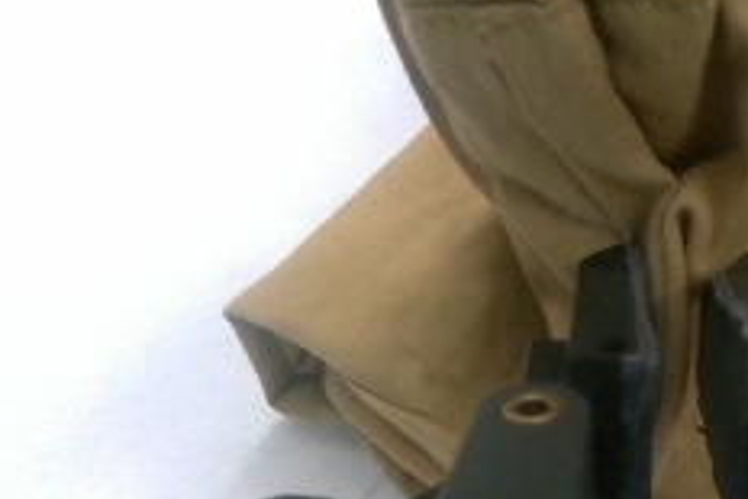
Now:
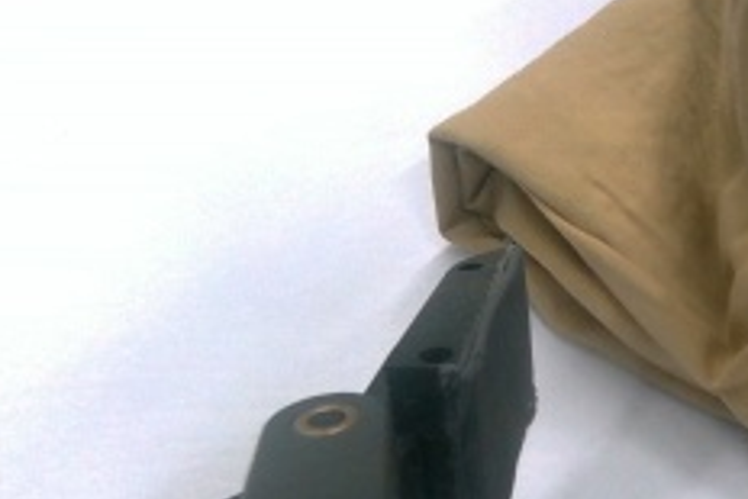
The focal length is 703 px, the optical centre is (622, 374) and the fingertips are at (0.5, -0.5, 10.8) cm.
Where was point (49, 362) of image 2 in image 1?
out of view
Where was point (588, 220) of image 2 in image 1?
[407, 397]
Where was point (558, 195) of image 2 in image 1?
[369, 373]
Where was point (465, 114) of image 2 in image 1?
[259, 288]
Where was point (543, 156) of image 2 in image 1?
[347, 328]
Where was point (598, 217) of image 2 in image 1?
[417, 392]
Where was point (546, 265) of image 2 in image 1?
[378, 444]
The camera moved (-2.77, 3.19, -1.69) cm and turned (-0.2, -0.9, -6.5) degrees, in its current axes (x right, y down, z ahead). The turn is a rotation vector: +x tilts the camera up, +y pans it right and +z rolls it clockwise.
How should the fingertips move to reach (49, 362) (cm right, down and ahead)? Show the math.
Same point in image 1: out of view, so can't triangulate
Depth ≈ 14.5 cm
Right of the camera ≈ -12.0 cm
Down from the camera ≈ -0.3 cm
Offset = (right, down, depth) - fingertips = (-12.0, -0.3, 14.5) - (0.5, -0.5, 10.8) = (-12.5, 0.2, 3.7) cm
Between the fingers? no
